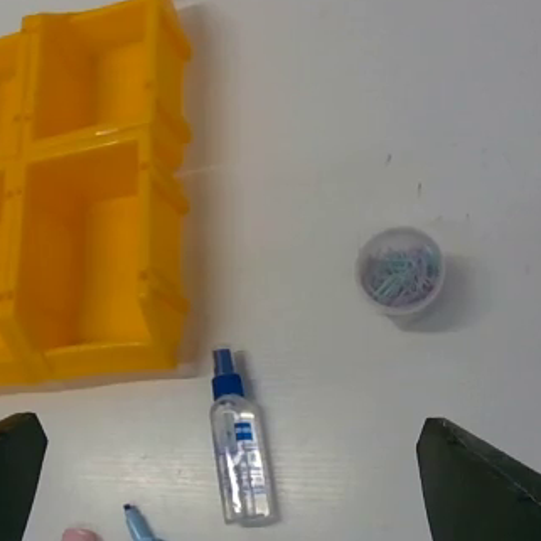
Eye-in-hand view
To get my fingers lined up with the bottle seen at x=246, y=491, which way and how far do I move sideways in millimeters? Tell me briefly. -> Best guess: 1 mm right.
what depth is the bottle seen at x=246, y=491 at
Give it in millimeters. Tell me briefly. -> Close to 460 mm.
